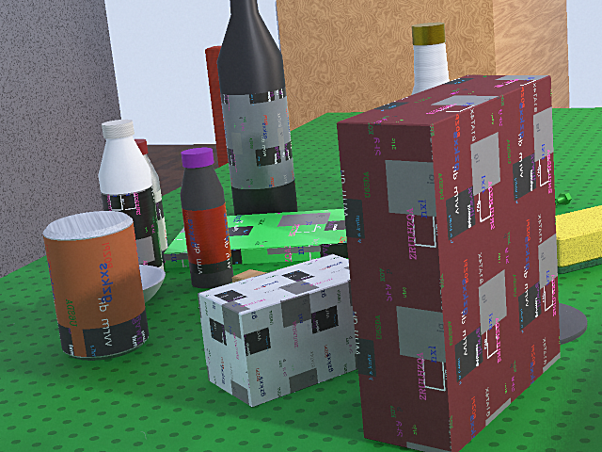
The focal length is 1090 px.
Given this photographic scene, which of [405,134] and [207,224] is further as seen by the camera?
[207,224]

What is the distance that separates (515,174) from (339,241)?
1.311ft

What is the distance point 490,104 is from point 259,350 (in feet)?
0.790

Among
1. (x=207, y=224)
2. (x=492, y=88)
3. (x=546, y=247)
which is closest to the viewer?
(x=492, y=88)

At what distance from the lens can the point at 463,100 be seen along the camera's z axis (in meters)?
0.693

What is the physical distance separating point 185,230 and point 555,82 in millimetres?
1936

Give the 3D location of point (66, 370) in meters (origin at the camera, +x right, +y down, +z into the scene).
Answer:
(-0.191, 0.117, 0.885)

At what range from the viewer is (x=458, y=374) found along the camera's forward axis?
679 mm

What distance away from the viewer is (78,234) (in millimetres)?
869

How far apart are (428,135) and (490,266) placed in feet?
0.394

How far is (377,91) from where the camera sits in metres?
2.353

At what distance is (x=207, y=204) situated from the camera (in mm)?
1030

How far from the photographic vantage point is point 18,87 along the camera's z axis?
2681 mm

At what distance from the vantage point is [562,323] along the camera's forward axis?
2.851 feet

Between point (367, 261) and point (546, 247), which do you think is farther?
point (546, 247)

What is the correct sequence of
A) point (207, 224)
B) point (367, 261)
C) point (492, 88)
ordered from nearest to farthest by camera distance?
1. point (367, 261)
2. point (492, 88)
3. point (207, 224)

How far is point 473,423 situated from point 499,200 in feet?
0.477

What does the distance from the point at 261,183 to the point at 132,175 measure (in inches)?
9.40

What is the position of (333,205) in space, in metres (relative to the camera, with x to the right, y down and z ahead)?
(0.039, -0.024, 1.309)

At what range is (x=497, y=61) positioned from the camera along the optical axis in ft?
7.358

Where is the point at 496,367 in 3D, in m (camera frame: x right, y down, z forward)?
(0.130, 0.094, 0.723)

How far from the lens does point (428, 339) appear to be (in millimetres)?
667

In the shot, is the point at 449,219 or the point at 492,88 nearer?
the point at 449,219
